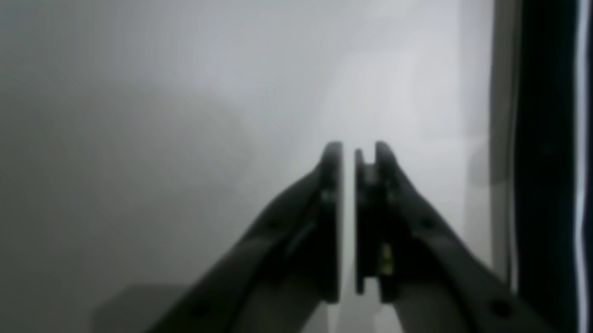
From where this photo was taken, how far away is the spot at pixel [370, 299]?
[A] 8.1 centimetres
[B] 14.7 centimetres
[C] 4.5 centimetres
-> B
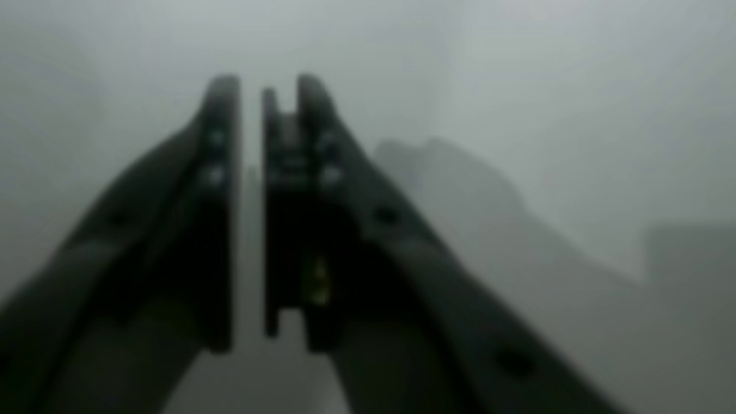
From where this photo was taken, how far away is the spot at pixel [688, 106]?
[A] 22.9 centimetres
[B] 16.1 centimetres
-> B
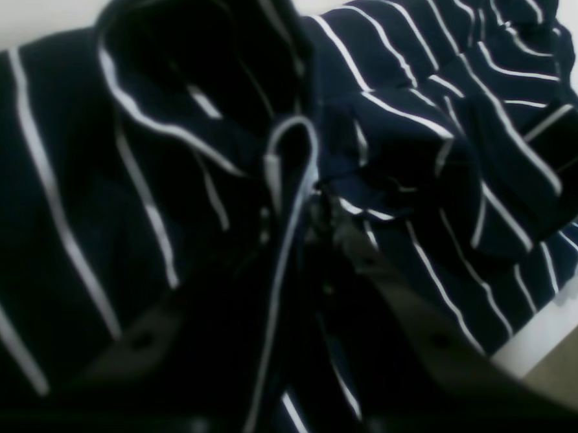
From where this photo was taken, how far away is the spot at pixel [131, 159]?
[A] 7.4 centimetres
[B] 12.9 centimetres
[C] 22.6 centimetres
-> B
